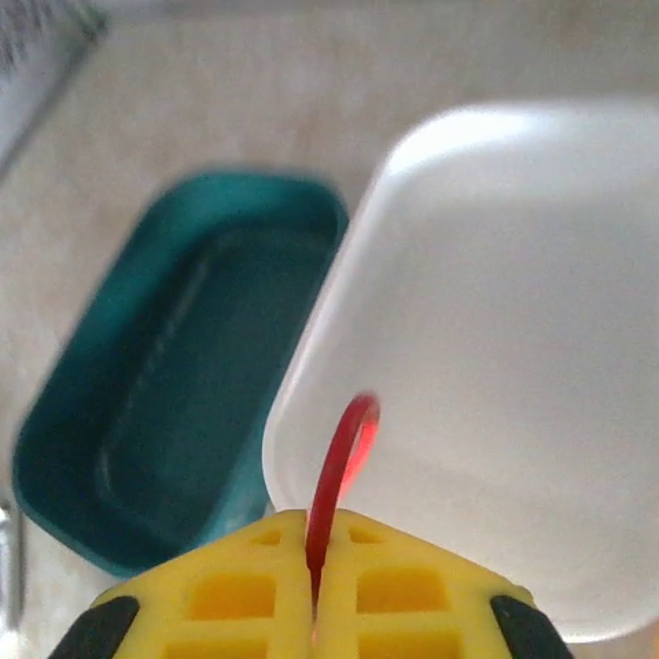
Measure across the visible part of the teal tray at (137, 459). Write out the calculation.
Real size ≈ 24.8 cm
Edge pixels: (113, 572), (228, 171)
Apparent size = √((228 − 113)² + (572 − 171)²) = 417 px
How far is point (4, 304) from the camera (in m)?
0.510
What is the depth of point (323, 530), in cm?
7.7
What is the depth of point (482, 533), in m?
0.261
